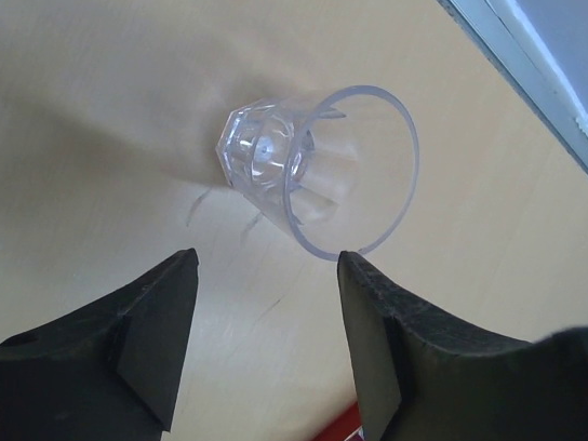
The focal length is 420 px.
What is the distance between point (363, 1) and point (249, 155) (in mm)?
102

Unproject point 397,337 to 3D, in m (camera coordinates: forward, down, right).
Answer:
(0.079, 0.022, 0.019)

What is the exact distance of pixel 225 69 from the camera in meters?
0.186

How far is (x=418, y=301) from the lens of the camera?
0.098 m

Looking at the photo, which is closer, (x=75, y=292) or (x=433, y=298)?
(x=75, y=292)

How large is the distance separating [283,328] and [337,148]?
0.108 m

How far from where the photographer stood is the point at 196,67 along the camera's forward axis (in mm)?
178

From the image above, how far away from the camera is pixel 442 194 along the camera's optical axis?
298mm

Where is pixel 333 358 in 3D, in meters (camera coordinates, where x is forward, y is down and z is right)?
(0.282, 0.091, 0.026)

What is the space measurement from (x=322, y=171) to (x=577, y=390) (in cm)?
19.8

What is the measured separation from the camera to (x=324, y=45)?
21.1 cm

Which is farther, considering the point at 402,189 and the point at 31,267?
the point at 402,189

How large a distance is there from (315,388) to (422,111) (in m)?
0.191

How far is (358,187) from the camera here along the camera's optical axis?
249 millimetres

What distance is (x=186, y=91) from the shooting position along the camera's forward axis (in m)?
0.179

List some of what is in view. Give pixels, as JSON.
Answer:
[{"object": "sixth glass", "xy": [313, 169]}]

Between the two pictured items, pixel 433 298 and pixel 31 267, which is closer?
pixel 31 267

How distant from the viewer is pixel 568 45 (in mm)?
313
